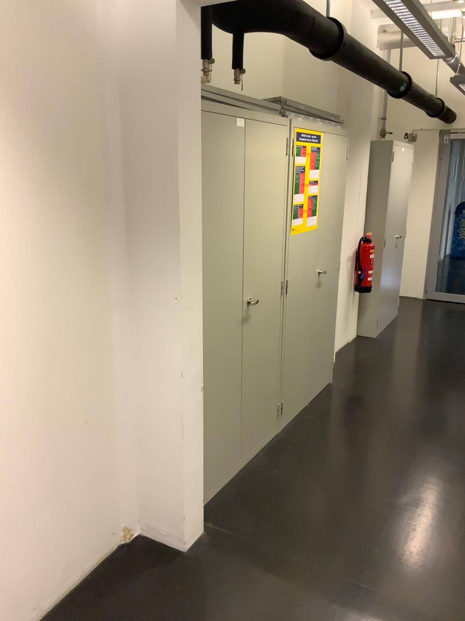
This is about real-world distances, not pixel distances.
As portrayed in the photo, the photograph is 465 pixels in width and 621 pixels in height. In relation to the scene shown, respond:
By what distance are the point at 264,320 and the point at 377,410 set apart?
1265mm

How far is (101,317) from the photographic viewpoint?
6.72ft

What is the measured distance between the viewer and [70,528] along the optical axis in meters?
2.04

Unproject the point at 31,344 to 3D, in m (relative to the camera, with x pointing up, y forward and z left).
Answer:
(-0.14, 1.74, 0.67)

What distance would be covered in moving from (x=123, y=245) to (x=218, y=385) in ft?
2.95

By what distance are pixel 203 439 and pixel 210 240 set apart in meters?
0.95

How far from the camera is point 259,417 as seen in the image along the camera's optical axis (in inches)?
120

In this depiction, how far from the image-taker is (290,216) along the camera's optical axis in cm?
302

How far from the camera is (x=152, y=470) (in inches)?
87.7

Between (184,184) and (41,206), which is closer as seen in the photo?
(41,206)

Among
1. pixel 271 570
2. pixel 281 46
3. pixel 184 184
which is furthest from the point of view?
pixel 281 46

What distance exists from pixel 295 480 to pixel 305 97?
2551mm

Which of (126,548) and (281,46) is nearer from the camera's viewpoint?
(126,548)

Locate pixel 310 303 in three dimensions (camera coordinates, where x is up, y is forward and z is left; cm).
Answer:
(0, 351, -53)

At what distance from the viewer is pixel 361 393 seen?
12.8 feet

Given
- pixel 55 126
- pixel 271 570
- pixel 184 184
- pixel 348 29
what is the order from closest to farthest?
pixel 55 126
pixel 184 184
pixel 271 570
pixel 348 29

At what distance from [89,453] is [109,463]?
6.0 inches

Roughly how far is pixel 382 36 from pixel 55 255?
11.4ft

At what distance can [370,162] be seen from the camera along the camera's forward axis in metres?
4.70

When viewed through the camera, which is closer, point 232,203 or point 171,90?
point 171,90

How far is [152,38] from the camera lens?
180cm

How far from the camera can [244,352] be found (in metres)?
2.79

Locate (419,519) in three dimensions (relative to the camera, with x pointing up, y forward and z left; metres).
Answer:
(-1.03, 2.47, -0.90)
